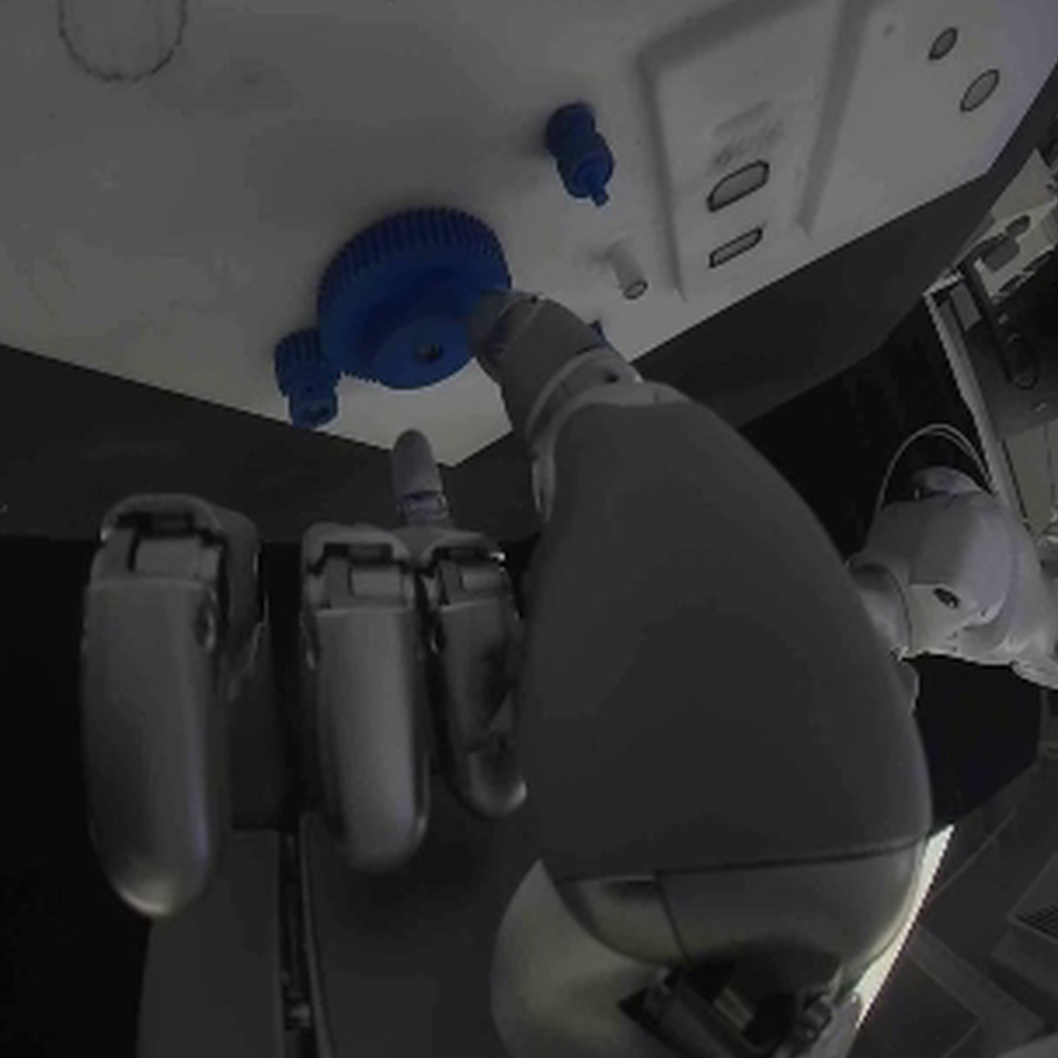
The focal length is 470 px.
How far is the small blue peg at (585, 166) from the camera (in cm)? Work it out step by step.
True size ≈ 2.3 cm
Endpoints: (560, 110), (603, 205)
Size in pixels = √((603 - 560)² + (205 - 110)²) = 104 px
Distance = focal length × true size / size in pixels = 470 × 2.3 / 104 = 10.4 cm
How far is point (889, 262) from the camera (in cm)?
27.4
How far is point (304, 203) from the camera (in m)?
0.10
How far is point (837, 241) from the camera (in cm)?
21.6
